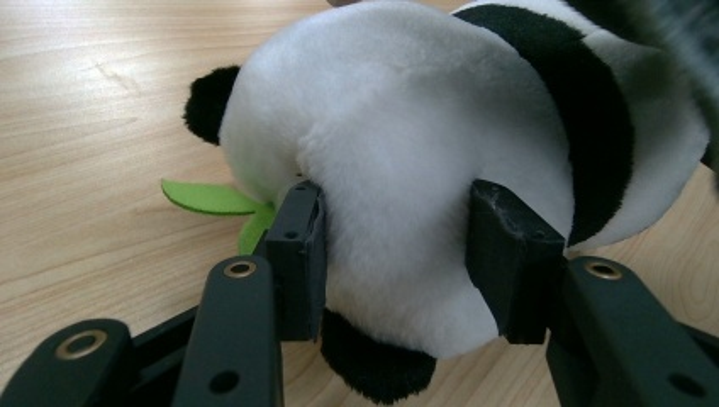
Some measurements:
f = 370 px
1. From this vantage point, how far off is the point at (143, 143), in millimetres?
The camera is 187 millimetres from the point at (143, 143).
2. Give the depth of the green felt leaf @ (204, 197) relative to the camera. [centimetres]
The depth is 13.4 centimetres.
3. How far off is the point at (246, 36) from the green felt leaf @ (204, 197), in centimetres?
Roughly 19.4 centimetres.
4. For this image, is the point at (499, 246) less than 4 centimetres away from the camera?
Nope.
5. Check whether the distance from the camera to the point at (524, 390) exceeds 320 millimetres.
Nope.
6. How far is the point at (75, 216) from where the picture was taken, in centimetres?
15.3 centimetres or so.
